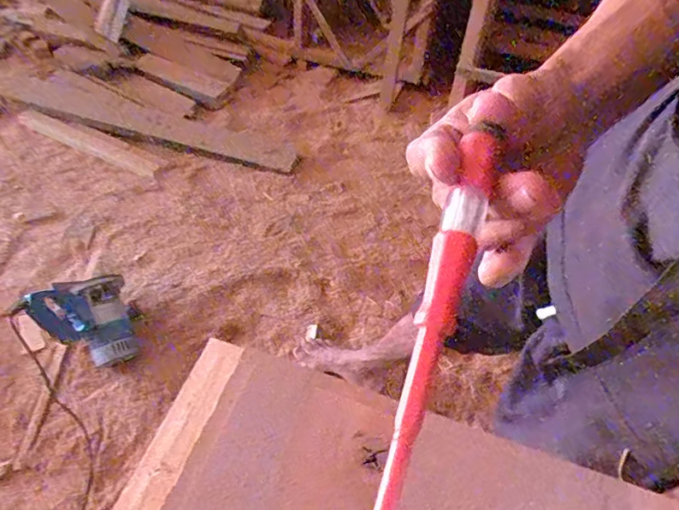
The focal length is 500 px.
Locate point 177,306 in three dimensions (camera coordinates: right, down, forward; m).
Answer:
(-0.472, 0.151, 1.453)

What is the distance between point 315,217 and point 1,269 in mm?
1051

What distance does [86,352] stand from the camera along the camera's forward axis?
137.7cm

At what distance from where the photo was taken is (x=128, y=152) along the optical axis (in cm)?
199.6

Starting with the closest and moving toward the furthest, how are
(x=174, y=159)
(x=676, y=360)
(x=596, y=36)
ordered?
(x=596, y=36), (x=676, y=360), (x=174, y=159)

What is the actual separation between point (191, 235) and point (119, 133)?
617 mm

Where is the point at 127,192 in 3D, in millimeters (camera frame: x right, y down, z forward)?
(-799, -237, 1882)

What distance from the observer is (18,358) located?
1401 mm

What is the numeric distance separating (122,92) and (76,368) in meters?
1.215

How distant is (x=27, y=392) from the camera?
1.328 m

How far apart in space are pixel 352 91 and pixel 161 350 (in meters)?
1.549

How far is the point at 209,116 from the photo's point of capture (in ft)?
7.749

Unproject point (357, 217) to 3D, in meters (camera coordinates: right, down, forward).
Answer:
(0.066, -0.134, 1.790)

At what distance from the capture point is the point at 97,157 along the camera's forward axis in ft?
6.503

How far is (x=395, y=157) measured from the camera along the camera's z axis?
2.080 metres

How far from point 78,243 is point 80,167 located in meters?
0.397

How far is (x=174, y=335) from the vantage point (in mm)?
1409

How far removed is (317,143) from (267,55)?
2.241 ft

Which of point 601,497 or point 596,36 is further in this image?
point 601,497

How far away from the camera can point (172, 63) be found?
2.026 m

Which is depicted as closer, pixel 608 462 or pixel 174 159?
pixel 608 462

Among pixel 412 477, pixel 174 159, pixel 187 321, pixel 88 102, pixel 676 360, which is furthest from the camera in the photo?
pixel 88 102

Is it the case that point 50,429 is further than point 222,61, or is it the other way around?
point 222,61
